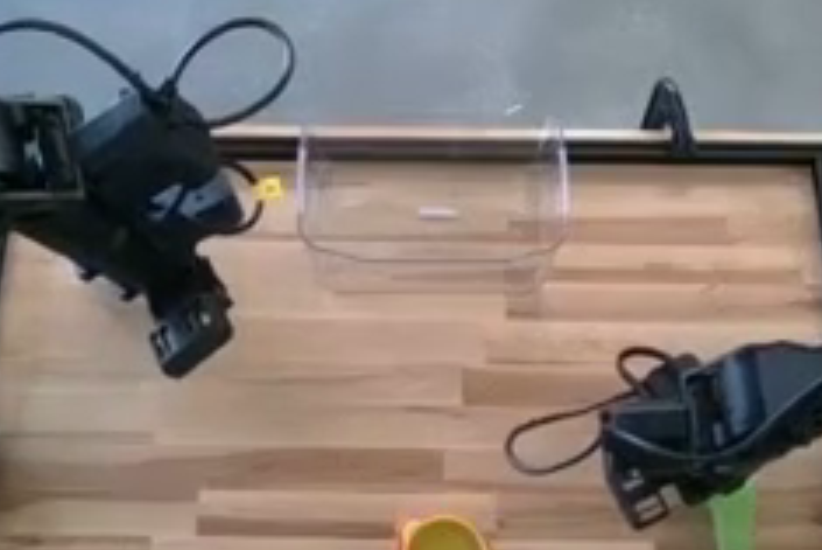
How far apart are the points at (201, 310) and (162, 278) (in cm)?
4.9
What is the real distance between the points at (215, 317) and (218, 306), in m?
0.01
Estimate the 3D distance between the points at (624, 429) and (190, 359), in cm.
32.3
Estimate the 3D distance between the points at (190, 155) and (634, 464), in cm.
40.6
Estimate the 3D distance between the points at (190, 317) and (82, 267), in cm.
8.0
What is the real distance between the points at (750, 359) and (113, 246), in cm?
44.5
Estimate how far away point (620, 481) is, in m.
0.94
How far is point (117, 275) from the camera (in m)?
0.76
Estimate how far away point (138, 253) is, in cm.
75.1
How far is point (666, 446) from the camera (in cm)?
83.8
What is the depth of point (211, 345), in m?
0.75
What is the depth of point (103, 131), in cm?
66.8
